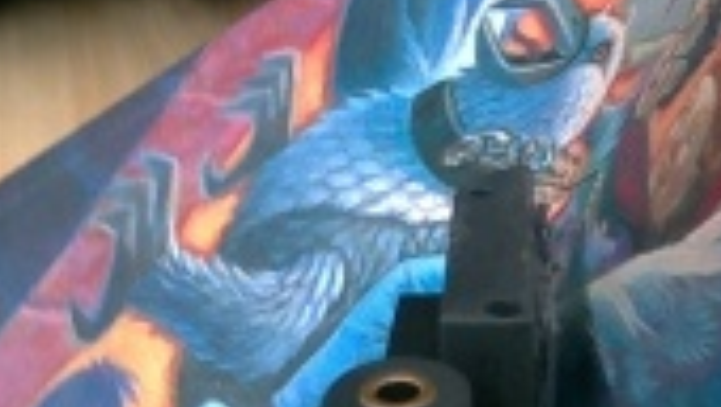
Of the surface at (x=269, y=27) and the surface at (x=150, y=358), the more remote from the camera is the surface at (x=269, y=27).
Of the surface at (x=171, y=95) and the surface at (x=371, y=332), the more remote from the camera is the surface at (x=171, y=95).
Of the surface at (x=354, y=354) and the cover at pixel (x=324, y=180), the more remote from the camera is the cover at pixel (x=324, y=180).
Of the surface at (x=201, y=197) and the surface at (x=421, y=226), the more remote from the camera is the surface at (x=201, y=197).
